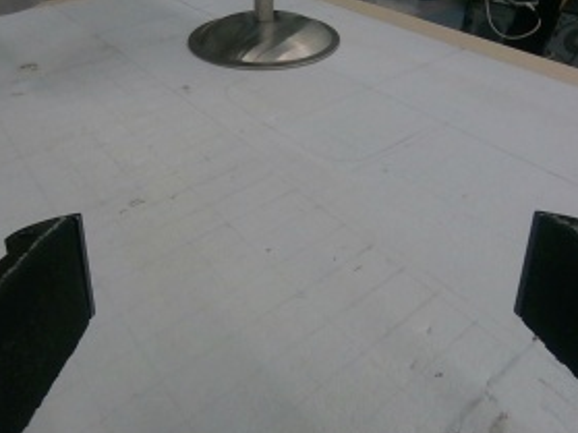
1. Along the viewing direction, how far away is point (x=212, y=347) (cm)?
18.3 cm
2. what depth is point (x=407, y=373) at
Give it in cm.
17.8 cm
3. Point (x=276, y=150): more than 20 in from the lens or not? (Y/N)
N
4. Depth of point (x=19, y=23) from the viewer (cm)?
47.6 cm
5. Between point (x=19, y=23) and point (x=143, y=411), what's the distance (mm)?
493 mm
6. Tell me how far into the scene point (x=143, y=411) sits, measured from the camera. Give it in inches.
6.3 in
